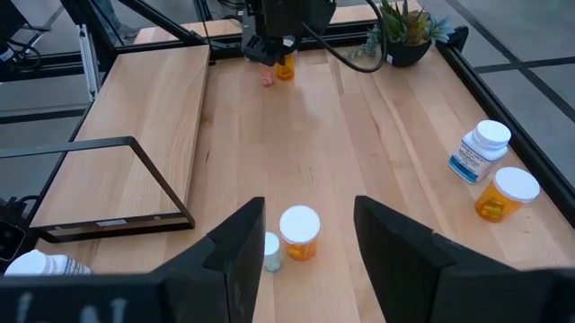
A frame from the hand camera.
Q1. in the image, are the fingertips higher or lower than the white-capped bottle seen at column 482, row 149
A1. The fingertips are lower in the image.

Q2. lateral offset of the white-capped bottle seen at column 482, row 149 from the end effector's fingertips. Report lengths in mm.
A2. 243 millimeters right, roughly.

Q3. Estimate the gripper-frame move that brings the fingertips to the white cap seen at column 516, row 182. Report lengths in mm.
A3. You'd move 259 millimeters right, 89 millimeters down and 212 millimeters forward.

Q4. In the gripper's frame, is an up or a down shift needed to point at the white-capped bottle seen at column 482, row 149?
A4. Shift down.

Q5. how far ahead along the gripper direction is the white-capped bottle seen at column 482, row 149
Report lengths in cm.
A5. Looks like 26.0 centimeters.

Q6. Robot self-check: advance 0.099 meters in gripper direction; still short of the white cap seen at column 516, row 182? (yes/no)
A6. yes

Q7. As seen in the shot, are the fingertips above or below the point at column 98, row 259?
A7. The fingertips appear above the point at column 98, row 259 in the shot.

